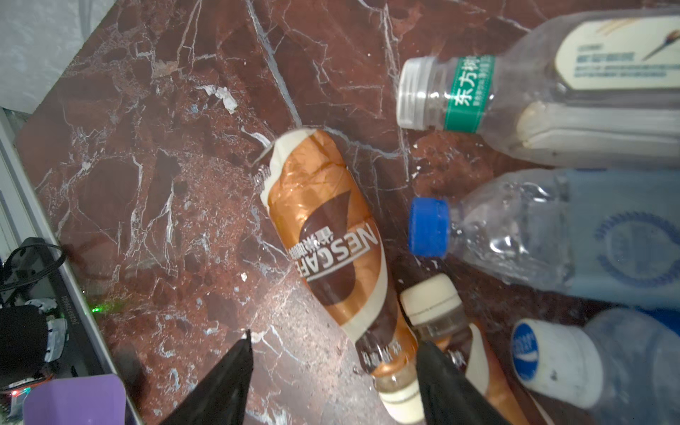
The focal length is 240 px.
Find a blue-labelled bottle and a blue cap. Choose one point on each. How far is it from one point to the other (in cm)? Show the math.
Blue-labelled bottle: at (572, 232), depth ≈ 10.1 cm
Blue cap: at (428, 220), depth ≈ 12.7 cm
Offset in the image plane ≈ 5.1 cm
Depth offset = 12.7 - 10.1 = 2.6 cm
Distance = sqrt(offset in the image plane^2 + depth offset^2) = sqrt(5.1^2 + 2.6^2) = 5.7 cm
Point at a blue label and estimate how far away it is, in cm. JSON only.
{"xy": [525, 347], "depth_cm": 11.6}
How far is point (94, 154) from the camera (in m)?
0.26
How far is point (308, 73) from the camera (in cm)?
20.7
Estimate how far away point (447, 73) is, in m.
0.14
